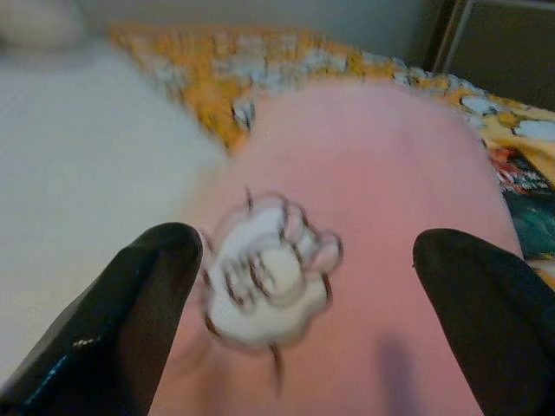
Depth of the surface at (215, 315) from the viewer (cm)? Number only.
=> 17
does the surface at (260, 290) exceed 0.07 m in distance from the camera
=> yes
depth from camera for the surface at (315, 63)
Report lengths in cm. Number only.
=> 98
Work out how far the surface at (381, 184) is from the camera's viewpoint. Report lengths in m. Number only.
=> 0.22
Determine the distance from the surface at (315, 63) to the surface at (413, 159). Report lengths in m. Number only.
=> 0.82
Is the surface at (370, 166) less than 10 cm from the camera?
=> no
